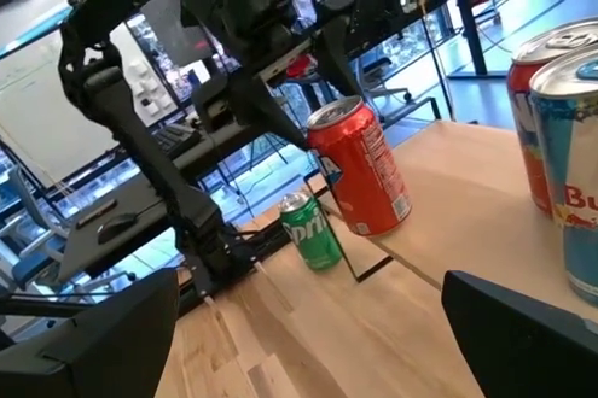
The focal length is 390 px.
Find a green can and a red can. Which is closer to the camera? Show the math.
Green can: pixel (305, 222), depth ≈ 56.4 cm
Red can: pixel (347, 142), depth ≈ 32.9 cm
Compare the depths: 32.9 < 56.4
Answer: red can
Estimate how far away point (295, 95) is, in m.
2.957
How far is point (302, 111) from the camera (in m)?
3.022
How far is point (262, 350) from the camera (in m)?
0.538
